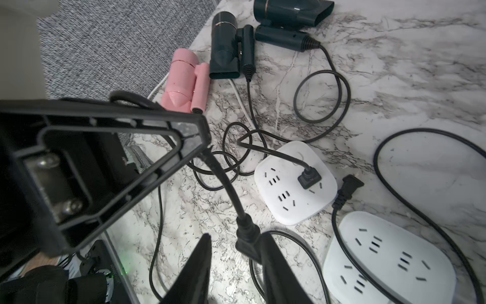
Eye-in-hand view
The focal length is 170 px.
### If a hook dragged the black plug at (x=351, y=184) horizontally until it reached the nearer side edge of the picture, would it move left or right?
a. right
b. left
a

### Would it be wrong to say the gripper is to the right of the black plug in the wrist camera image?
a. yes
b. no
a

